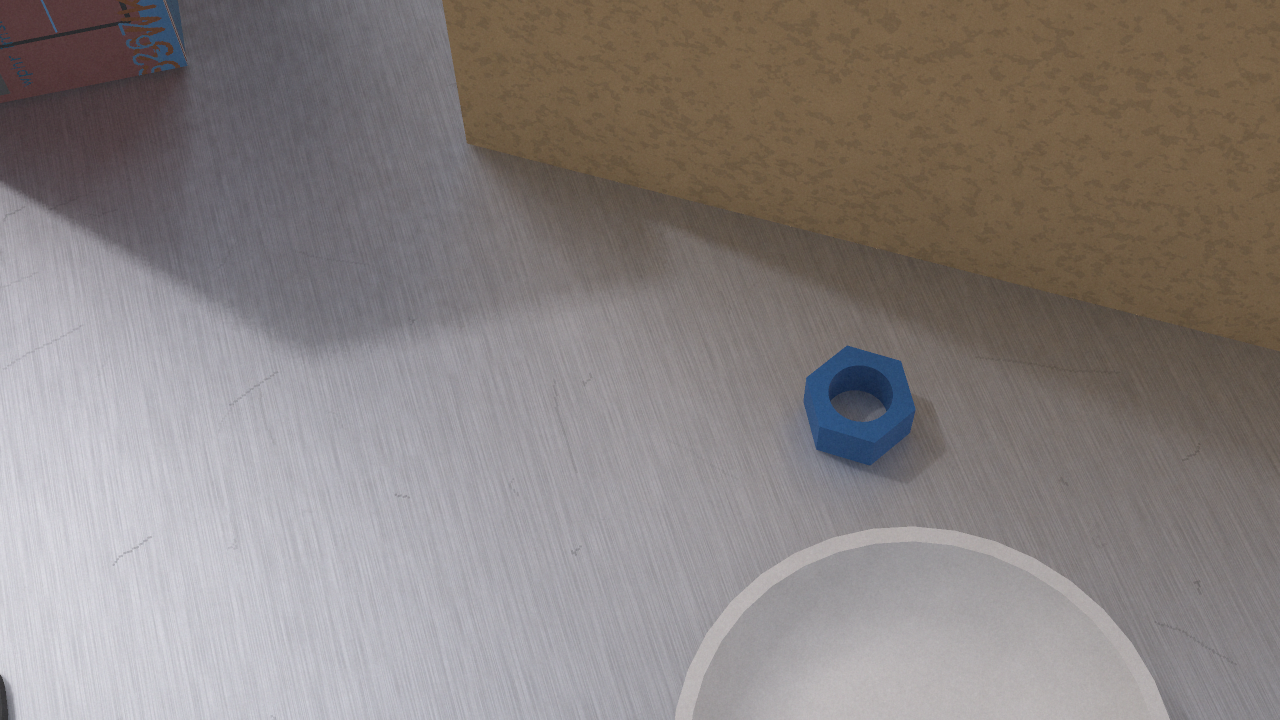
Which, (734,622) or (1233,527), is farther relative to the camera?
(1233,527)

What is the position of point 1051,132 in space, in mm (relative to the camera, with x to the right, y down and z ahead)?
(76, -42, 329)

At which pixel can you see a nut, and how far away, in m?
(867, 379), 0.356 m

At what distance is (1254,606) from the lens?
1.104 feet

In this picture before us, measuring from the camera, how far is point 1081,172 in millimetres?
336

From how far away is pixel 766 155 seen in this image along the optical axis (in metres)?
0.363

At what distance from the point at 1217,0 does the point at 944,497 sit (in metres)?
0.110

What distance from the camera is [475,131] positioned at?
38.9 cm

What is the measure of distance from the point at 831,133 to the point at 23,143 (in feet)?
0.593

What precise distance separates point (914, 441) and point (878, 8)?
8.9 centimetres

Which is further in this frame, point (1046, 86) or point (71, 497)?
point (71, 497)

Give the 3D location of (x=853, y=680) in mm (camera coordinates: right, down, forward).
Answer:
(39, 59, 326)

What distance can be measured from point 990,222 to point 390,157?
0.430ft

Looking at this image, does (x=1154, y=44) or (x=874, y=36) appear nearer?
(x=1154, y=44)

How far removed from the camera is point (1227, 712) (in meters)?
0.326

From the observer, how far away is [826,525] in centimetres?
34.6

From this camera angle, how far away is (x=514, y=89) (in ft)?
1.218

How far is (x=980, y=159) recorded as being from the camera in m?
0.342
